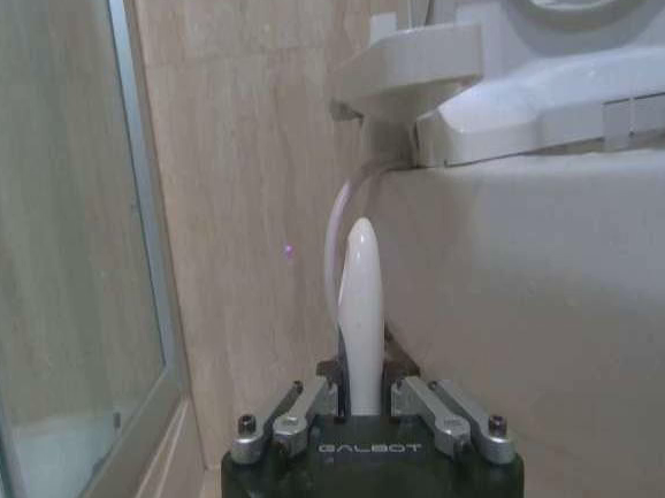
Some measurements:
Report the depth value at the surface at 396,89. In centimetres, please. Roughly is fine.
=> Roughly 23 centimetres.
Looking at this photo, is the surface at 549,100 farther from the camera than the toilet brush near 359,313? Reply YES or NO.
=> YES.
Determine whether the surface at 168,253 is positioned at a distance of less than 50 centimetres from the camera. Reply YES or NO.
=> NO.
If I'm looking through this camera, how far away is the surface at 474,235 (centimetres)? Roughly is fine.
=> Roughly 29 centimetres.
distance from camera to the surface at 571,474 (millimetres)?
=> Roughly 227 millimetres.
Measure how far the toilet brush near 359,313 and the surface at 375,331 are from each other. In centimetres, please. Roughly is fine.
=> Roughly 1 centimetre.
